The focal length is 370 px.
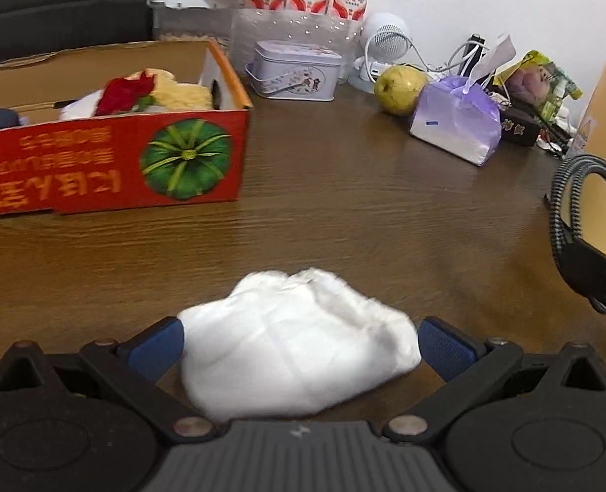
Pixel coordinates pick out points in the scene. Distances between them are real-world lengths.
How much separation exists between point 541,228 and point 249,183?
0.283 m

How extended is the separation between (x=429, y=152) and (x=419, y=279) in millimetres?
216

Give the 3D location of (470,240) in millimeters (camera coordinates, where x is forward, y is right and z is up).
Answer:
(273, 134, 3)

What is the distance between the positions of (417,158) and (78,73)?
392mm

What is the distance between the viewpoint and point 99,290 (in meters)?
0.177

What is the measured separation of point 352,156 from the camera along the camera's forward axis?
34.3cm

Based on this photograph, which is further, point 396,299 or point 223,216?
point 223,216

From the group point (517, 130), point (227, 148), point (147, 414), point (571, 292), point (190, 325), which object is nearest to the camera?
point (147, 414)

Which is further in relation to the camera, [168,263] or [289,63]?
[289,63]

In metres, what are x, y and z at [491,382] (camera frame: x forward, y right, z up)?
(0.074, 0.044, -0.033)

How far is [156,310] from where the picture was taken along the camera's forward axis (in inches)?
6.99

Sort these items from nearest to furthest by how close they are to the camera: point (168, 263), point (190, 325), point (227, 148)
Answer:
point (190, 325), point (168, 263), point (227, 148)

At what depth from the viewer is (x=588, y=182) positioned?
0.290m

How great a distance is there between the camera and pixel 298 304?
180 millimetres

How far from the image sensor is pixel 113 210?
0.743 feet

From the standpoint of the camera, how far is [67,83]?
1.078ft

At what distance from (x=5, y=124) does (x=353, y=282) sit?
1.079 feet

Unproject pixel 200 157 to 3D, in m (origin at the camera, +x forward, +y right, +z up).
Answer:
(0.220, -0.064, 0.055)

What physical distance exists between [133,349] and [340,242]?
16.7cm

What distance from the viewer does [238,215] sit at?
24.7cm

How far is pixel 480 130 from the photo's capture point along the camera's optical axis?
371 millimetres

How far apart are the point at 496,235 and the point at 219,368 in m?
0.250

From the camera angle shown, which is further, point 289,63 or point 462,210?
point 289,63
